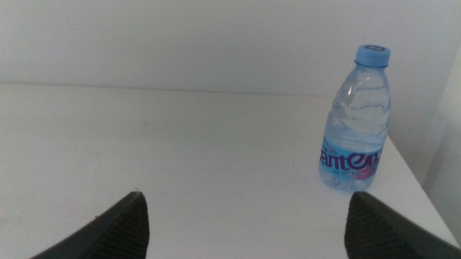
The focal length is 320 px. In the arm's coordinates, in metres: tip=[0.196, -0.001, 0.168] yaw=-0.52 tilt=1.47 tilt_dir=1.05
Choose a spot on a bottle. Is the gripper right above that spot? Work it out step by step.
Bottle: at (357, 119)
Spot straight below the gripper: below the image
Gap right in the image ≈ 0.129 m
Gap up in the image ≈ 0.226 m
Image right, in the arm's axes = (cos(yaw), sin(yaw)) = (cos(-0.52), sin(-0.52)) = (0.868, -0.497)
Image up, in the arm's axes = (-sin(yaw), cos(yaw)) = (0.497, 0.868)
Move = gap right · image right + gap up · image up = 0.129 · (0.868, -0.497) + 0.226 · (0.497, 0.868) = (0.224, 0.132) m
New position = tip + move = (0.196, -0.001) + (0.224, 0.132) = (0.420, 0.131) m
Length of the move = √(0.224² + 0.132²) = 0.260 m
Lined up (within 0.02 m)? 0.260 ≥ 0.02, so no
